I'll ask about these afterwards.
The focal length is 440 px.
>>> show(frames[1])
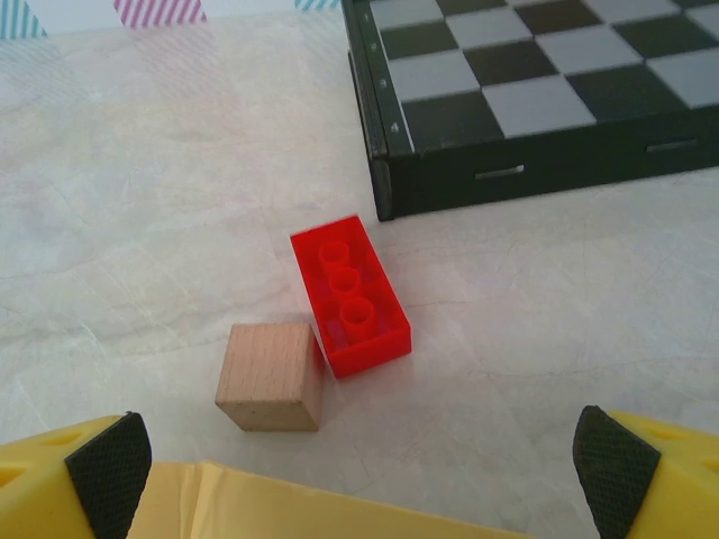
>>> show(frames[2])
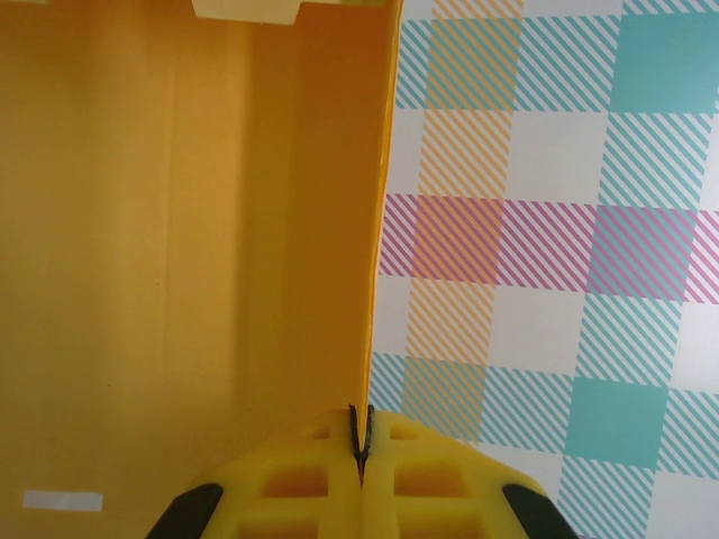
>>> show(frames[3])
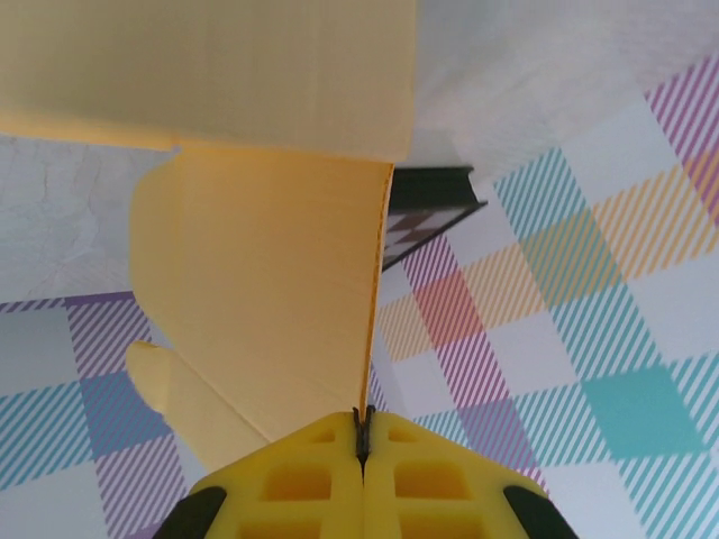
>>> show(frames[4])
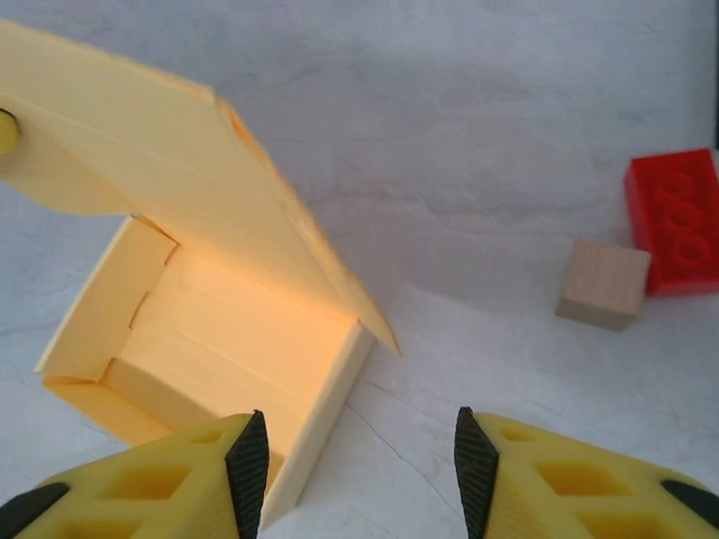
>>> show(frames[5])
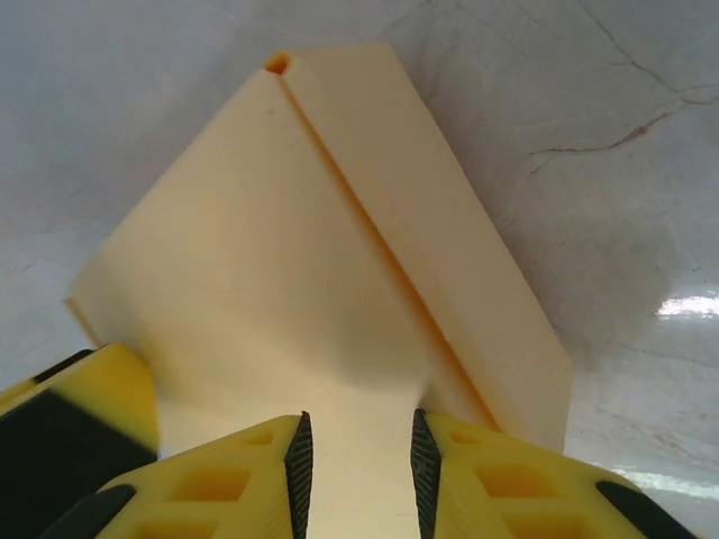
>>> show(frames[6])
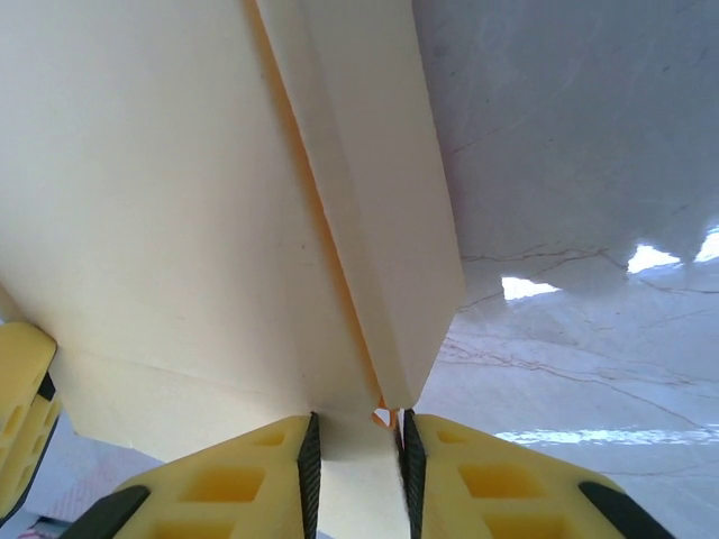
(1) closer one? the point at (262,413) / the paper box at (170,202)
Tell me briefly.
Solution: That would be the paper box at (170,202).
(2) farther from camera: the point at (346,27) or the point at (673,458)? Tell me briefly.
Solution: the point at (673,458)
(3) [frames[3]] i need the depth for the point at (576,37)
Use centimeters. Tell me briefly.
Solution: About 30.0cm from the camera.
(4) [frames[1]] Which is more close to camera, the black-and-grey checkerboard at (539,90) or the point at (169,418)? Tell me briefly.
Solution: It's the point at (169,418).
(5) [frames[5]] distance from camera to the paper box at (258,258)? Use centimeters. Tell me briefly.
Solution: Somewhere near 10.7cm.
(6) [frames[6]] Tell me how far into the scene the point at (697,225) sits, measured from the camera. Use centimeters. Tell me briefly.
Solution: The camera is 8.6cm from the point at (697,225).
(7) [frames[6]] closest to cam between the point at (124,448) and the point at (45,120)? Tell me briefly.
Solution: The point at (45,120) sits closer.
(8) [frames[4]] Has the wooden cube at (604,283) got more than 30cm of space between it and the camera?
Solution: No
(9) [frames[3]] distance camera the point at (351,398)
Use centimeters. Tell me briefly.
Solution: It's roughly 12.5cm from the lens.
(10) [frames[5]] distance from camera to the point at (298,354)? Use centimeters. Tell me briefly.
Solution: About 11.2cm from the camera.
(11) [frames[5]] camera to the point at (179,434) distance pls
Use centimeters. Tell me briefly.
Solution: It's about 16.7cm away.
